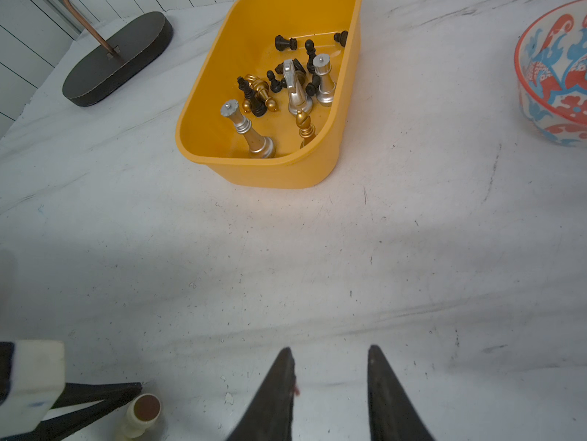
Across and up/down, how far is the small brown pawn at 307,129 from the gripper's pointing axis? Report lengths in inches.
left by 0.9 in / up by 2.2 in
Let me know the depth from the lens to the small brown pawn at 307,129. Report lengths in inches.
9.2 in
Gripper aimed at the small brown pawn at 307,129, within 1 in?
no
